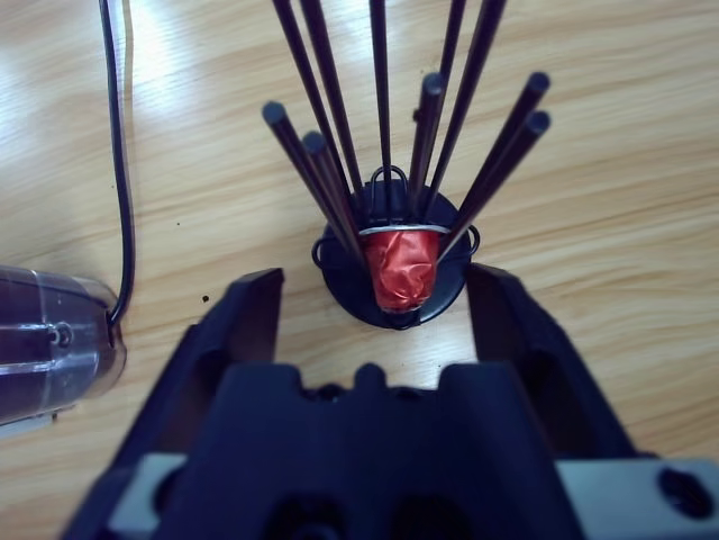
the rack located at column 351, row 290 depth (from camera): 10 inches.
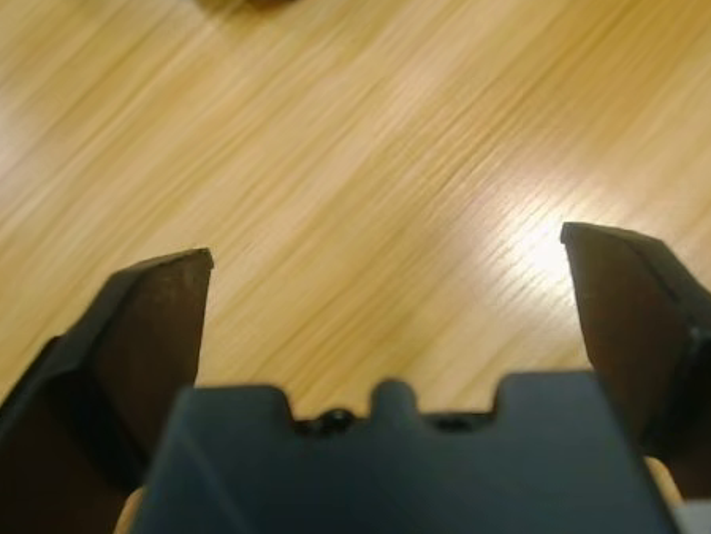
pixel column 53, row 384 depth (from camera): 3 inches.
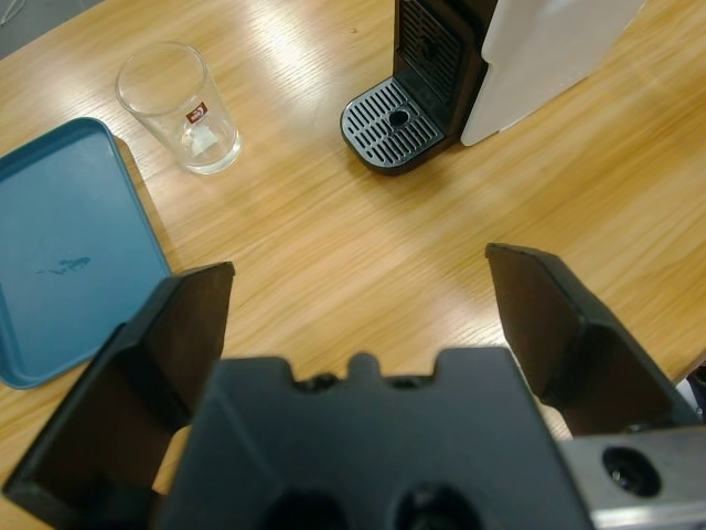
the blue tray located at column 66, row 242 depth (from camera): 12 inches.
